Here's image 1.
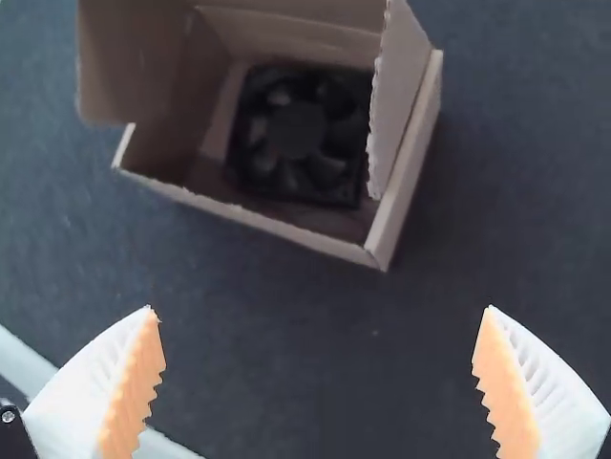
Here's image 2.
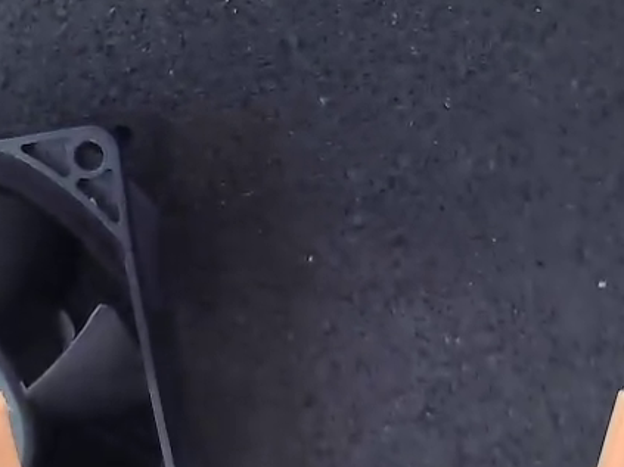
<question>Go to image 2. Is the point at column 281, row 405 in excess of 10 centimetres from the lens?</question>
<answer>yes</answer>
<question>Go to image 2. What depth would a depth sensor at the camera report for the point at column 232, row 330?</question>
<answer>The z-distance from the camera to the point at column 232, row 330 is 15.9 centimetres.</answer>
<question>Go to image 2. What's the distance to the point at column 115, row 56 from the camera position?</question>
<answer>From where the picture was taken, the point at column 115, row 56 is about 14.7 centimetres away.</answer>
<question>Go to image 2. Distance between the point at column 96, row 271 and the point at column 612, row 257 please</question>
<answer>A string stretched from the point at column 96, row 271 to the point at column 612, row 257 would measure 10.2 centimetres.</answer>
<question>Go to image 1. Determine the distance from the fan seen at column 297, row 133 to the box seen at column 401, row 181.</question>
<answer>The box seen at column 401, row 181 lies at a distance from the fan seen at column 297, row 133 of about 10.2 centimetres.</answer>
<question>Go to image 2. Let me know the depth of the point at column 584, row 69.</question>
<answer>Seen from the camera, the point at column 584, row 69 lies at a depth of 15.1 centimetres.</answer>
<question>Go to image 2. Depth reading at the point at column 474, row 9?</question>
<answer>The estimated depth of the point at column 474, row 9 from the camera is 14.8 centimetres.</answer>
